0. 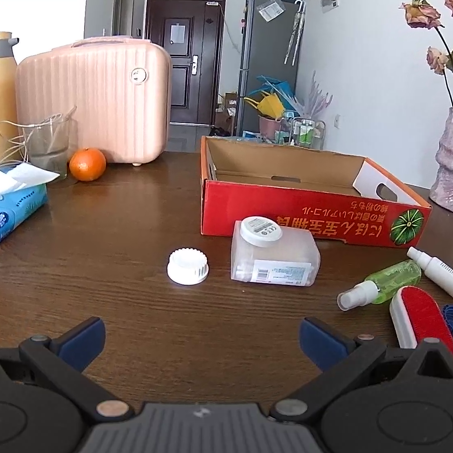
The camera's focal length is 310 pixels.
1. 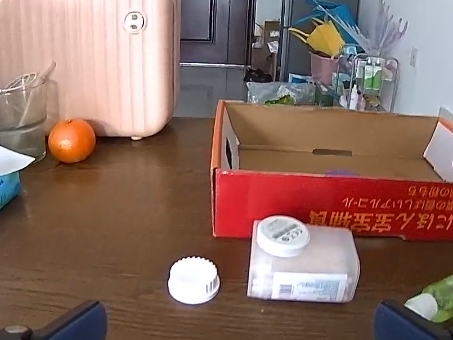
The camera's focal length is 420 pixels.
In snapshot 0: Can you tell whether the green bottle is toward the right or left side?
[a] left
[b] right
b
